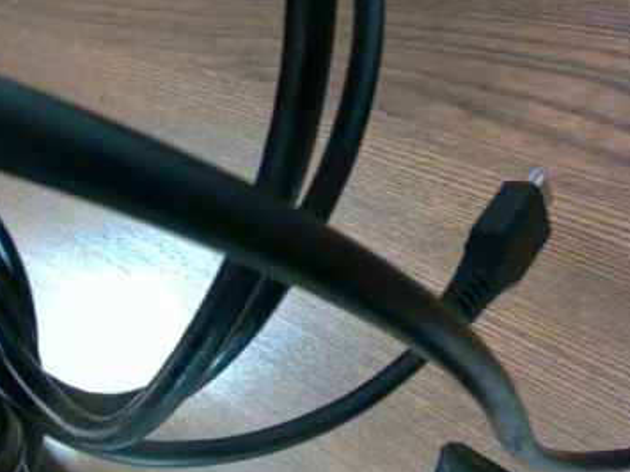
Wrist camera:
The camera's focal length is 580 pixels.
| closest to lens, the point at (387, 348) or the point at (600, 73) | point at (600, 73) |
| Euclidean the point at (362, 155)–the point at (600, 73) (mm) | 92 |
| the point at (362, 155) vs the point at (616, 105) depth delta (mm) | 49 |
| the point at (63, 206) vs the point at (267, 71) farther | point at (63, 206) |
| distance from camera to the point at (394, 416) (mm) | 262 |
